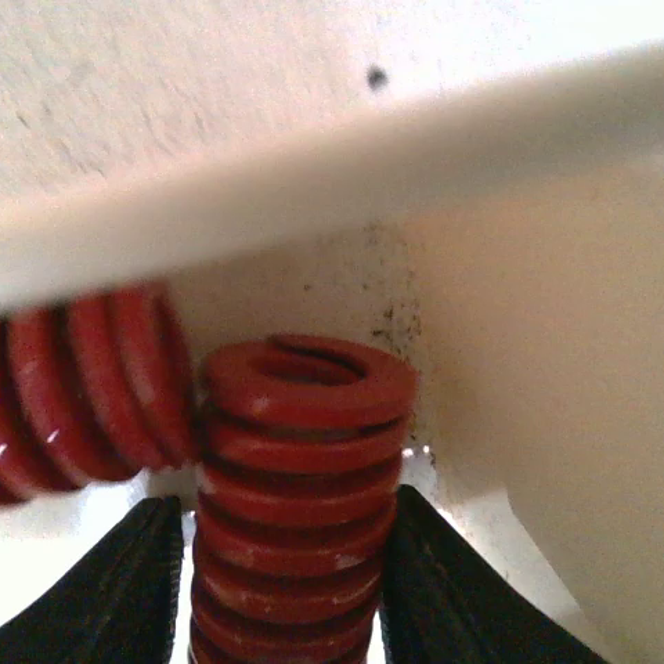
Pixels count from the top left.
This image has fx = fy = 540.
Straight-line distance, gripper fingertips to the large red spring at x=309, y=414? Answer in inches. Around 1.4 in.
